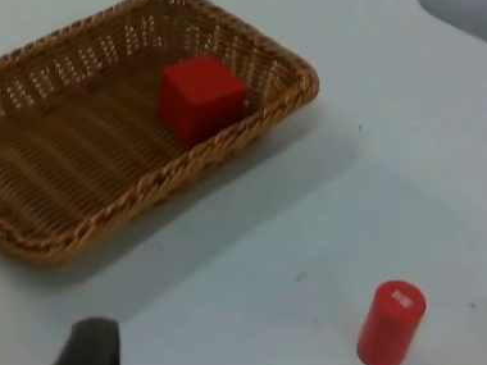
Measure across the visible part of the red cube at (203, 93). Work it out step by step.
True size ≈ 7.0 cm
Endpoints: (160, 119), (234, 75)
Apparent size = √((234 - 160)² + (119 - 75)²) = 86 px
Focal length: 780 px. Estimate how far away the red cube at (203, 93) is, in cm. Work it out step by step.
Distance from the camera = focal length × true size / apparent size = 780 × 7.0 / 86 = 63.5 cm
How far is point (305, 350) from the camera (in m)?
0.50
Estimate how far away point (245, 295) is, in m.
0.53
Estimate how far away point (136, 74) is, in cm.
69.0
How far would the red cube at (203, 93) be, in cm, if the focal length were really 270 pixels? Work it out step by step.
Distance from the camera = focal length × true size / apparent size = 270 × 7.0 / 86 = 22.0 cm
